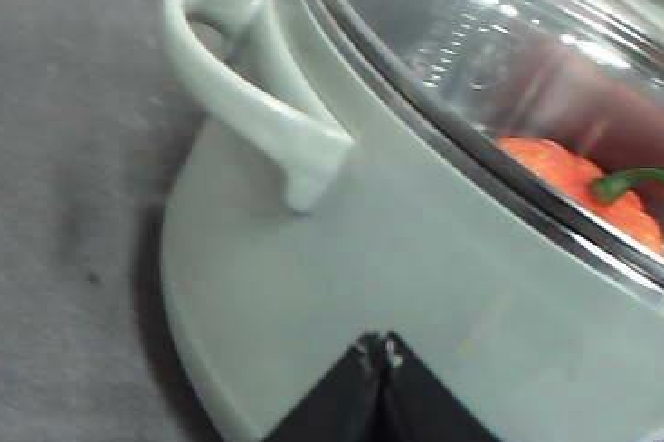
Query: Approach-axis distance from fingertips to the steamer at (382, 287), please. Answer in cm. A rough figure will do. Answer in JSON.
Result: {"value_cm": 6}
